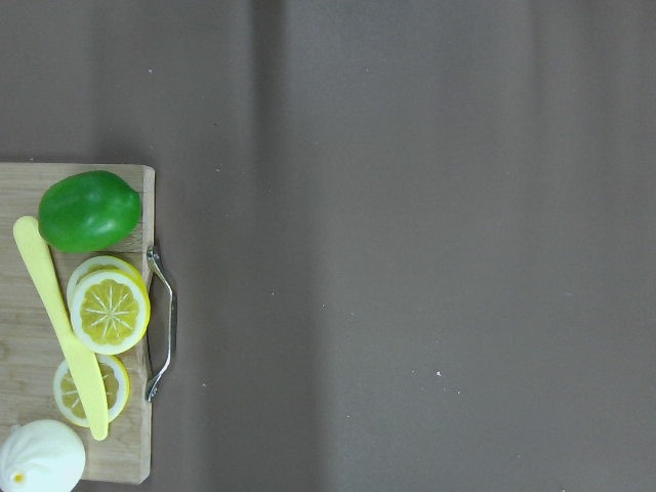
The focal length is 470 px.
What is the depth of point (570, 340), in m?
0.338
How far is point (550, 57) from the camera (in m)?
0.333
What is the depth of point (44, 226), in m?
0.310
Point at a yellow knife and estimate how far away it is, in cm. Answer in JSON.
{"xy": [57, 318], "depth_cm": 34.5}
